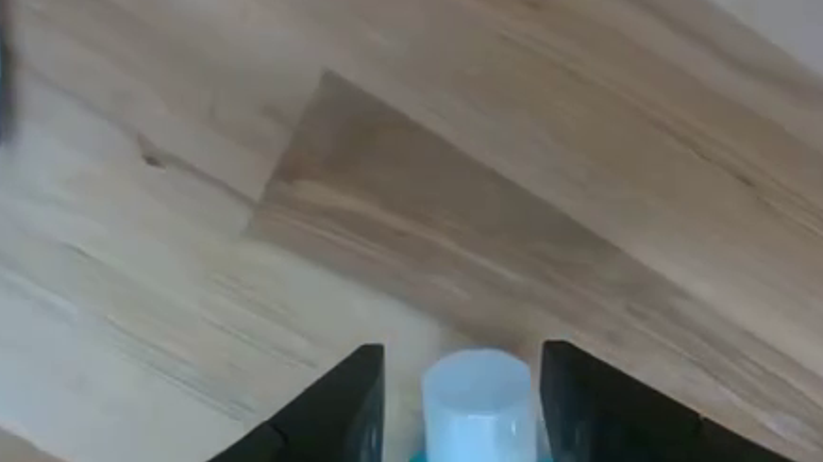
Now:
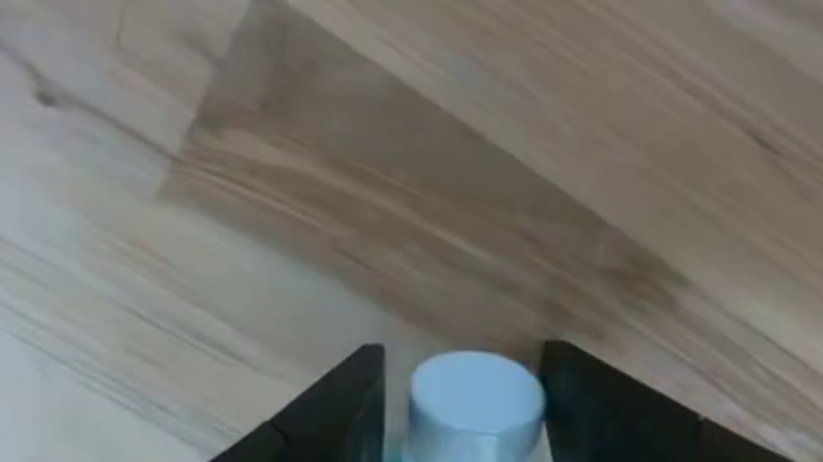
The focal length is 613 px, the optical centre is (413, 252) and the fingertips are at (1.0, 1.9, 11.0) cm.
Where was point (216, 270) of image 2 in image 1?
[292, 294]
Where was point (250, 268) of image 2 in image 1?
[322, 292]
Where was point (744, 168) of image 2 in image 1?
[731, 201]
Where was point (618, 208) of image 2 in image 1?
[624, 234]
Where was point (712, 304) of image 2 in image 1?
[708, 311]
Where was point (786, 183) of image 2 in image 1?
[766, 212]
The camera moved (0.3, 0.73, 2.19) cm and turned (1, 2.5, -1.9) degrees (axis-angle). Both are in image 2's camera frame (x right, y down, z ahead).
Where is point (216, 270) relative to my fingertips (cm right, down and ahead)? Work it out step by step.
In image 1: (292, 294)
Lens distortion: small
Without the rotation = (292, 294) rotated by (-1, -2.5, 1.9) degrees = (262, 301)
Disparity in x = 262 - 216 = 46 px
Pixels from centre = 262 - 413 = -151 px
Depth = (focal length * move right - pixels from centre * move ahead) / disparity = (613 * 0.3 - (-151) * 2.19) / 46 = (183.9 - (-330.69)) / 46 = 514.59 / 46 = 11.2 cm
Right of the camera = (x - centre x) * depth / focal length = (216 - 413) * 11.2 / 613 = -3.6 cm
Down from the camera = (y - centre y) * depth / focal length = (270 - 252) * 11.2 / 613 = 0.3 cm
Offset = (right, down, depth) - fingertips = (-3.6, 0.3, 11.2) - (1.0, 1.9, 11.0) = (-4.6, -1.6, 0.2) cm
Between the fingers? maybe
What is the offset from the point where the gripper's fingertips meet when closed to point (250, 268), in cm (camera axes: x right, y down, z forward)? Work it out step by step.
In image 1: (322, 292)
Lens distortion: small
Without the rotation = (322, 292) rotated by (-1, -2.5, 1.9) degrees = (293, 300)
Disparity in x = 293 - 250 = 43 px
Pixels from centre = 293 - 413 = -120 px
Depth = (focal length * move right - pixels from centre * move ahead) / disparity = (613 * 0.3 - (-120) * 2.19) / 43 = (183.9 - (-262.8)) / 43 = 446.7 / 43 = 10.4 cm
Right of the camera = (x - centre x) * depth / focal length = (250 - 413) * 10.4 / 613 = -2.8 cm
Down from the camera = (y - centre y) * depth / focal length = (268 - 252) * 10.4 / 613 = 0.3 cm
Offset = (right, down, depth) - fingertips = (-2.8, 0.3, 10.4) - (1.0, 1.9, 11.0) = (-3.8, -1.6, -0.6) cm
Between the fingers? maybe
